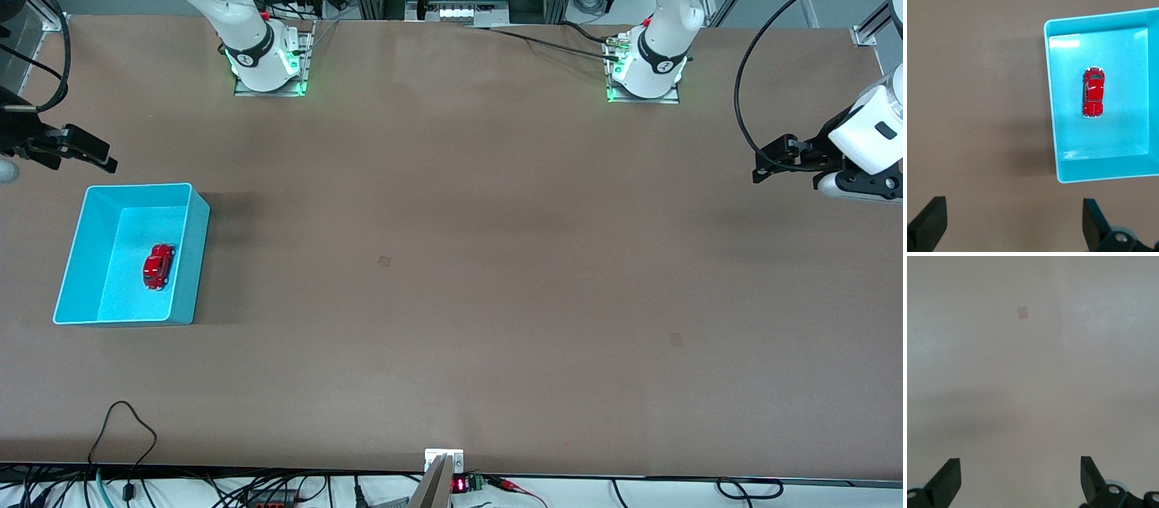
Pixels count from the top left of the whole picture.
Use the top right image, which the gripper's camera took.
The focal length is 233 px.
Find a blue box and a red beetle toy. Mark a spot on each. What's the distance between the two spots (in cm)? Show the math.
Blue box: at (1112, 170), depth ≈ 49.9 cm
Red beetle toy: at (1093, 92), depth ≈ 50.2 cm
Difference in the image plane ≈ 17.5 cm
Depth difference = 50.2 - 49.9 = 0.3 cm
Total distance = √(difference in the image plane² + depth difference²) = √(17.5² + 0.3²) = 17.5 cm
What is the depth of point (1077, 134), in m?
0.560
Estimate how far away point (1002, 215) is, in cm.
60.4
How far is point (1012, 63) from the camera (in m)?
0.536
